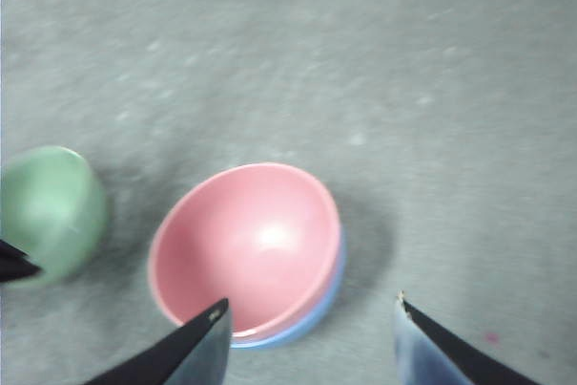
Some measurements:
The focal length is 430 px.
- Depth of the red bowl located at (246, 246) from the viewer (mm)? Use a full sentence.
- Measured from the camera, the red bowl located at (246, 246) is 399 mm away.
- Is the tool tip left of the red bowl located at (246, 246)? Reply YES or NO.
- NO
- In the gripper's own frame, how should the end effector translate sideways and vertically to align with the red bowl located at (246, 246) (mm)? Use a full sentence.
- The alignment correction needed for the red bowl located at (246, 246) in the gripper frame is 61 mm left and 90 mm down.
